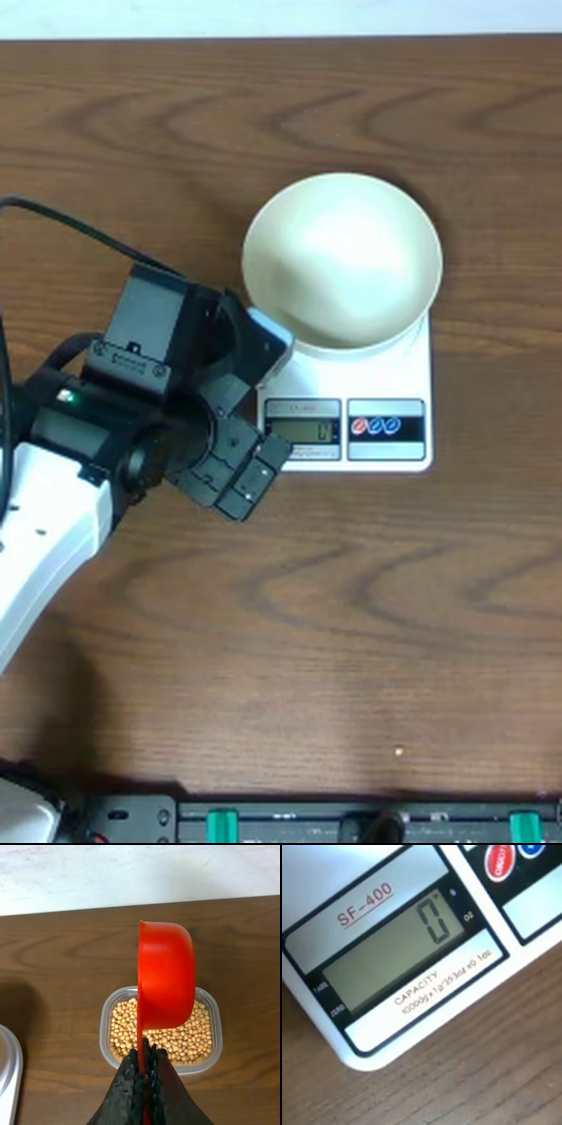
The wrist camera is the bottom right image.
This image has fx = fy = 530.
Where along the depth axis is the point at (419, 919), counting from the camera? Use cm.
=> Roughly 20.0 centimeters from the viewpoint.
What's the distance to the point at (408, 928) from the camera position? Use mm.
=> I'd say 199 millimeters.
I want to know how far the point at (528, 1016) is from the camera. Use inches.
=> The camera is 8.8 inches from the point at (528, 1016).
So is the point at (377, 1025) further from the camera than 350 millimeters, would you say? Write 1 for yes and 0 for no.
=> 0
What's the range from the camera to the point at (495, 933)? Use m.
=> It's about 0.208 meters away.
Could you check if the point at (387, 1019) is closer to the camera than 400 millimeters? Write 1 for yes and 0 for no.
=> 1
